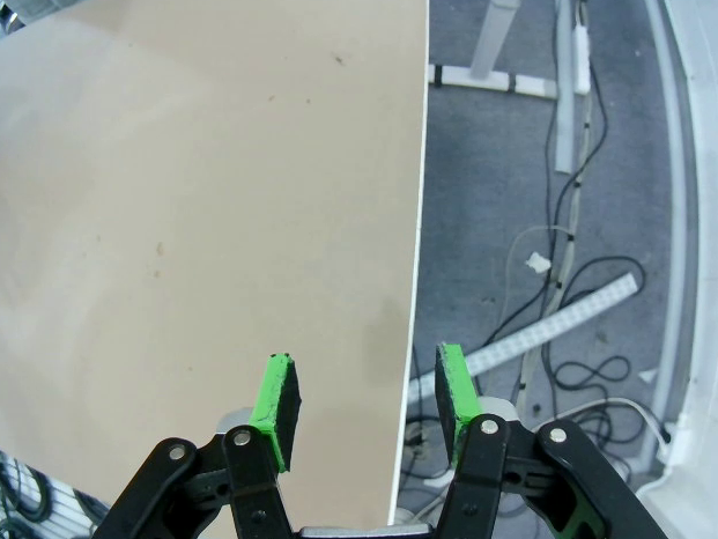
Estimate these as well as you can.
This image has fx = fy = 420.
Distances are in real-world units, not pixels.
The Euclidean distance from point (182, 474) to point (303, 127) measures 29.5 cm.
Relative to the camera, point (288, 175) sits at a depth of 33.2 cm.
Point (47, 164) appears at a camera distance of 36.5 cm.
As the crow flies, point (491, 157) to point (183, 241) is 103.2 cm.
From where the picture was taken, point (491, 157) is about 116.5 cm away.
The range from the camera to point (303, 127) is 33.1 cm.
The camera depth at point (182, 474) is 8.6 cm.
